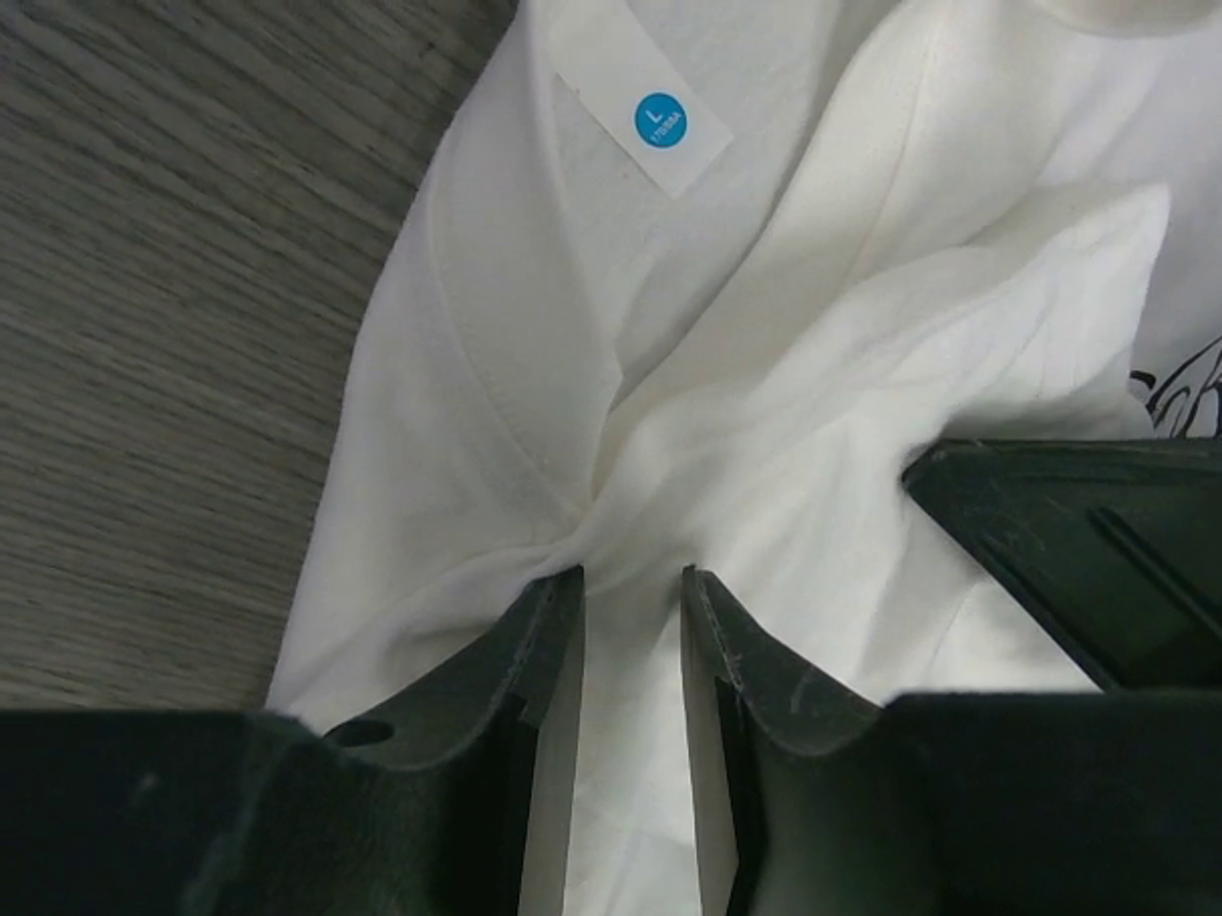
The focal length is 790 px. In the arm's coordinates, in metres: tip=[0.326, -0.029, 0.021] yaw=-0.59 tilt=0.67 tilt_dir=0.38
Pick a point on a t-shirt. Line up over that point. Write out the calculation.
T-shirt: at (629, 381)
Where the gripper would land: (620, 575)
Offset right in the image ≈ 0.003 m
Offset up in the image ≈ 0.037 m
Image right, in the arm's axes = (cos(yaw), sin(yaw)) = (cos(-0.59), sin(-0.59)) = (0.831, -0.556)
Image up, in the arm's axes = (-sin(yaw), cos(yaw)) = (0.556, 0.831)
Move = offset right * image right + offset up * image up = 0.003 * (0.831, -0.556) + 0.037 * (0.556, 0.831) = (0.023, 0.029) m
Goal = tip + move = (0.326, -0.029) + (0.023, 0.029) = (0.349, 0.000) m
Length of the move = sqrt(0.023^2 + 0.029^2) = 0.037 m
Lined up before moving (within 0.02 m)? 0.037 >= 0.02, so no
